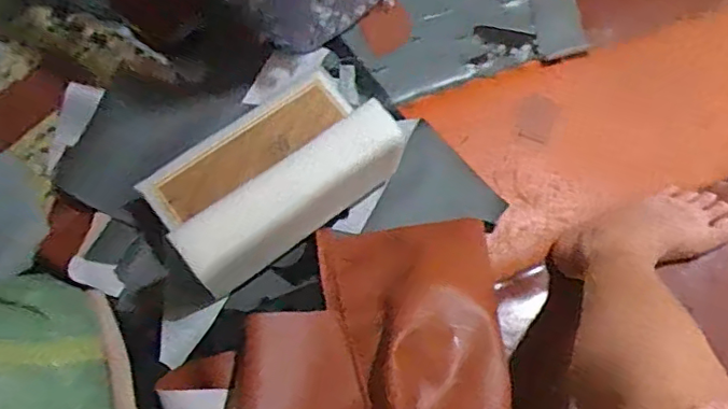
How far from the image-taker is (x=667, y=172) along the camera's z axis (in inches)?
35.06

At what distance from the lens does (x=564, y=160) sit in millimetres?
867

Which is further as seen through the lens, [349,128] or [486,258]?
[486,258]

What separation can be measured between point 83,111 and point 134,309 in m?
0.247

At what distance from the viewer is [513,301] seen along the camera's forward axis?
793 mm

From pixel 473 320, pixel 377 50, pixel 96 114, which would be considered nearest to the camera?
pixel 473 320

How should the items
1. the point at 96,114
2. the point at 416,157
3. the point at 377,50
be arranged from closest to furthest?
the point at 96,114 → the point at 416,157 → the point at 377,50

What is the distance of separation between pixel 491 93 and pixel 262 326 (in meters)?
0.481

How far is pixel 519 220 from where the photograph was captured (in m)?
0.834

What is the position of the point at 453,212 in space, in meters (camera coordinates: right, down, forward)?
(0.131, 0.012, 0.898)

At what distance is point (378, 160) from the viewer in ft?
2.520

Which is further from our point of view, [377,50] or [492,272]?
[377,50]

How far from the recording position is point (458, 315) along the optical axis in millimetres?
671

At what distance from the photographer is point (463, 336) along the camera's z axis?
671mm

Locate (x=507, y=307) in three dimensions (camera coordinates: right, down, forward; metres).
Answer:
(0.184, 0.131, 0.789)

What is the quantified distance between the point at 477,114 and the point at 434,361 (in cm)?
39.0

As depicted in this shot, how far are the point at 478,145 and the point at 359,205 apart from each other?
0.649ft

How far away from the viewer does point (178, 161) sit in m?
0.782

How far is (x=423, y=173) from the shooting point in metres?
0.855

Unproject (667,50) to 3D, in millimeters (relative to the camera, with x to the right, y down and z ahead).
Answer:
(456, -232, 928)

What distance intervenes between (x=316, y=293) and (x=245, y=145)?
0.208 metres

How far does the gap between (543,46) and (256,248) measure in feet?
1.719

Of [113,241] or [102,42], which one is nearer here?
[113,241]
